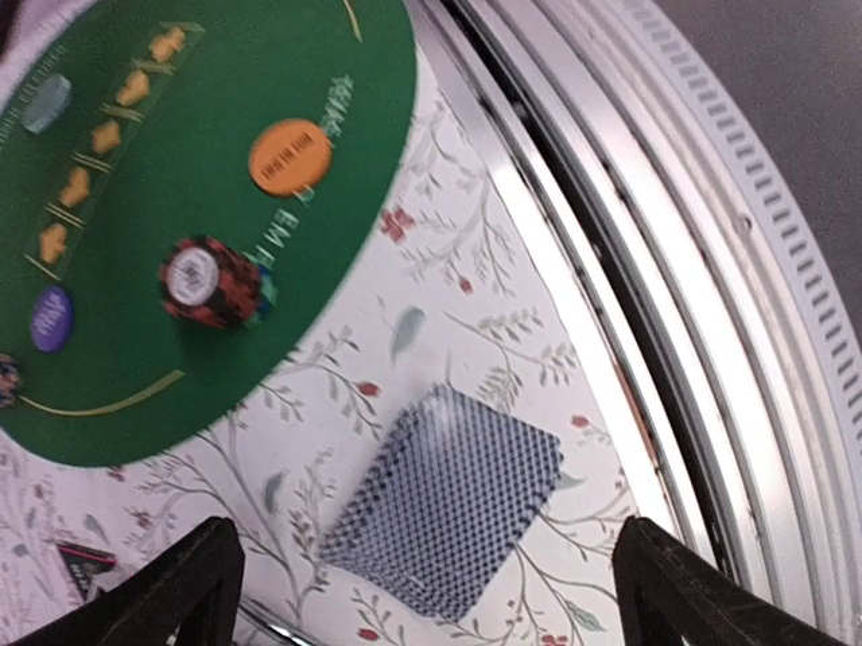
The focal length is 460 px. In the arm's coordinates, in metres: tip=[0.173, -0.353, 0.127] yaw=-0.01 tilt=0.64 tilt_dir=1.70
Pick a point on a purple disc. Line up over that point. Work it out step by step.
Purple disc: pixel (51, 312)
Where the gripper would land: (452, 482)
Gap right in the image ≈ -0.277 m
Gap up in the image ≈ 0.085 m
Image right, in the arm's axes = (cos(yaw), sin(yaw)) = (cos(-0.01), sin(-0.01)) = (1.000, -0.010)
Image up, in the arm's axes = (-sin(yaw), cos(yaw)) = (0.010, 1.000)
Move = gap right · image right + gap up · image up = -0.277 · (1.000, -0.010) + 0.085 · (0.010, 1.000) = (-0.276, 0.088) m
New position = tip + move = (0.173, -0.353) + (-0.276, 0.088) = (-0.103, -0.265) m
Distance to move = √((-0.276)² + 0.088²) = 0.290 m
Lined up already (within 0.02 m)? 0.290 ≥ 0.02, so no
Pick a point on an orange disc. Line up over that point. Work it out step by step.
Orange disc: pixel (291, 155)
Where the gripper would land: (452, 482)
Gap right in the image ≈ -0.090 m
Gap up in the image ≈ 0.172 m
Image right, in the arm's axes = (cos(yaw), sin(yaw)) = (cos(-0.01), sin(-0.01)) = (1.000, -0.010)
Image up, in the arm's axes = (-sin(yaw), cos(yaw)) = (0.010, 1.000)
Move = gap right · image right + gap up · image up = -0.090 · (1.000, -0.010) + 0.172 · (0.010, 1.000) = (-0.088, 0.173) m
New position = tip + move = (0.173, -0.353) + (-0.088, 0.173) = (0.085, -0.180) m
Distance to move = √((-0.088)² + 0.173²) = 0.194 m
Lined up already (within 0.02 m)? 0.194 ≥ 0.02, so no
